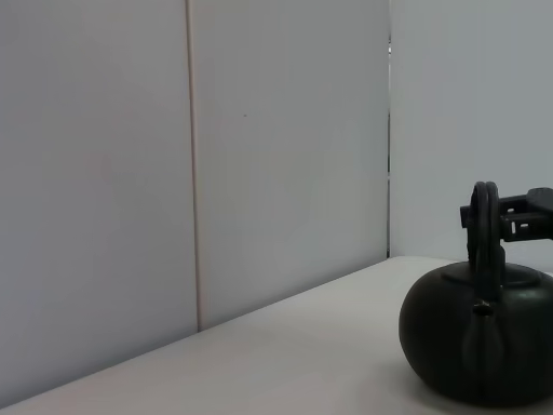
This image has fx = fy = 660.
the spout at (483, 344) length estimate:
0.05 m
